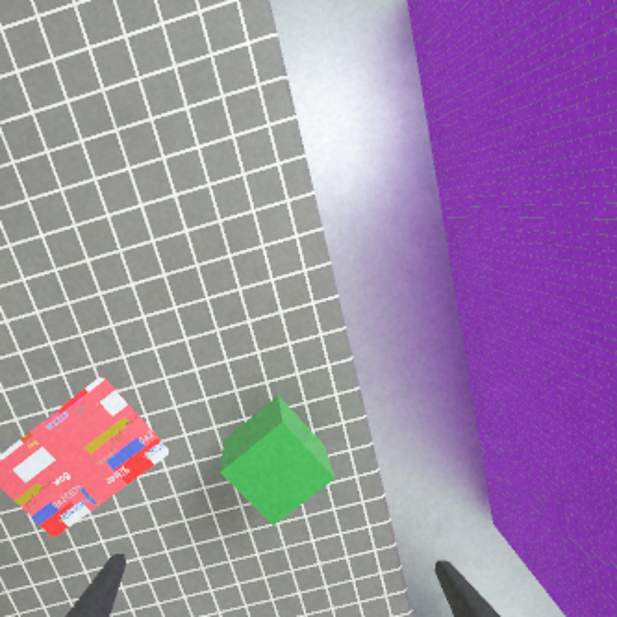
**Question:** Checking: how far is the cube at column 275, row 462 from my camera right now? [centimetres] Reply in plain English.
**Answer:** The camera sees the cube at column 275, row 462 at a depth of 24 cm.

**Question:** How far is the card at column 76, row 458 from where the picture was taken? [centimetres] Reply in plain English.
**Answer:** From where the picture was taken, the card at column 76, row 458 is about 26 cm away.

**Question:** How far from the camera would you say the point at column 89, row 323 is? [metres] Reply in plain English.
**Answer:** Along the camera's viewing axis, the point at column 89, row 323 is 0.25 m out.

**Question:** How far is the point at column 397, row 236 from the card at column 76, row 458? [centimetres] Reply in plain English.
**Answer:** The estimated distance from the card at column 76, row 458 to the point at column 397, row 236 is 100 cm.

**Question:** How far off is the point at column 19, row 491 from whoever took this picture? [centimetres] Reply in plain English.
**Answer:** From where the picture was taken, the point at column 19, row 491 is about 26 cm away.

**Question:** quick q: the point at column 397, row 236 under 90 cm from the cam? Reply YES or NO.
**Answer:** NO.

